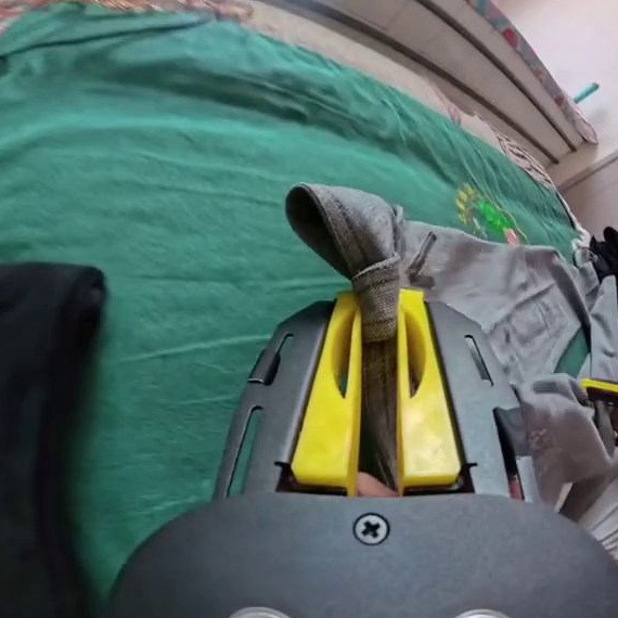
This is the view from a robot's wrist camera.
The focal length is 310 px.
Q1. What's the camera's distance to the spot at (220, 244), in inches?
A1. 14.0 in

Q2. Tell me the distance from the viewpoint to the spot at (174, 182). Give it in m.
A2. 0.354 m

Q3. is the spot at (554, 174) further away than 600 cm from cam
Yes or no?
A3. no

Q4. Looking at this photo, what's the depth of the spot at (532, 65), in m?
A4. 1.344 m

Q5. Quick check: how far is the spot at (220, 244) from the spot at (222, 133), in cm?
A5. 19.7 cm

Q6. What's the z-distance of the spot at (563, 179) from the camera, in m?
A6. 2.534 m

